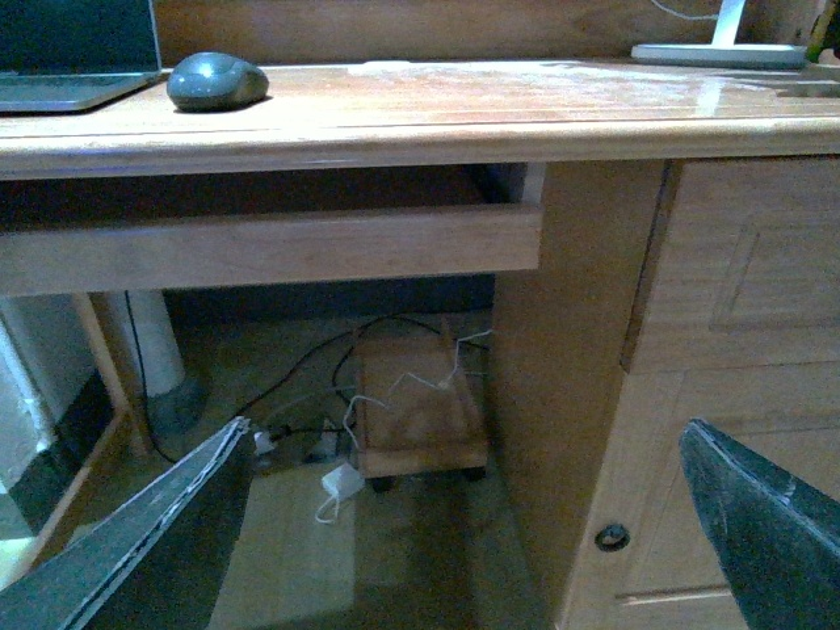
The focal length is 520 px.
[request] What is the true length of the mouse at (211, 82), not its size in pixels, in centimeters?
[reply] Measured along its longest side, the mouse at (211, 82) is about 8 cm.
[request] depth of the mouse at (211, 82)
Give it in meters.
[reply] The range from the camera to the mouse at (211, 82) is 0.38 m.
